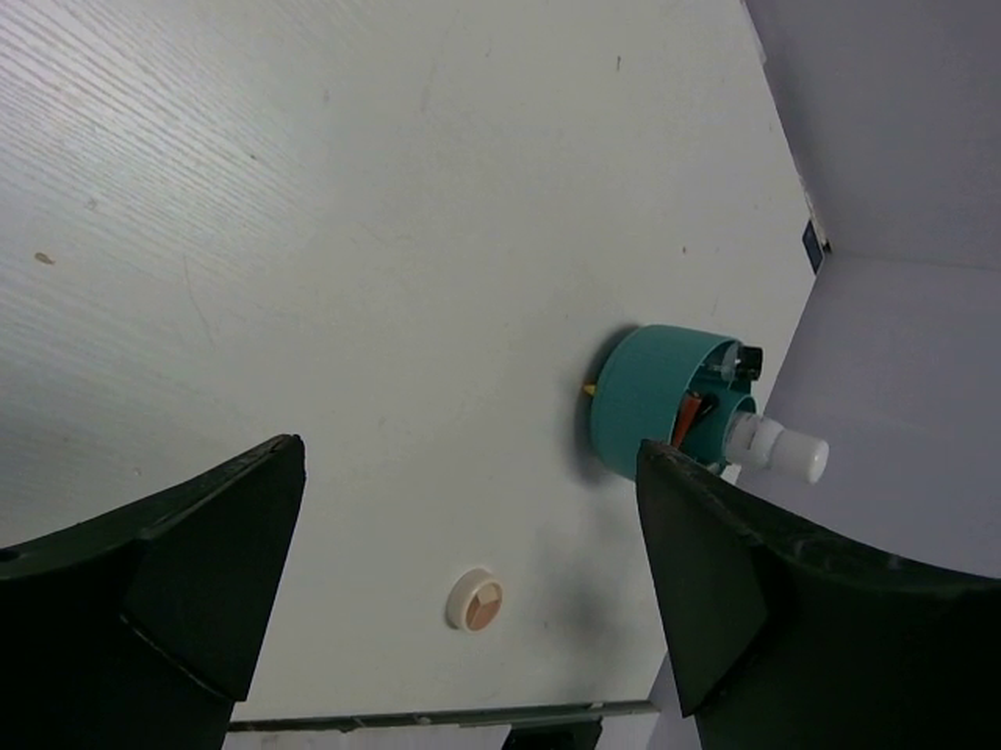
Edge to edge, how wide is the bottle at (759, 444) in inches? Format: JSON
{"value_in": 1.3}
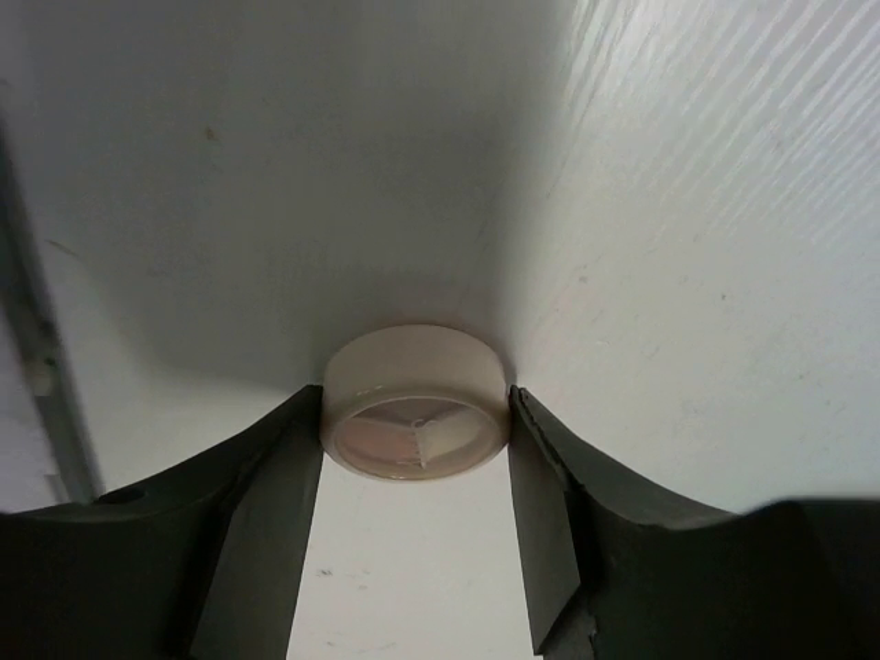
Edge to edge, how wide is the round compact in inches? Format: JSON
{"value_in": 1.8}
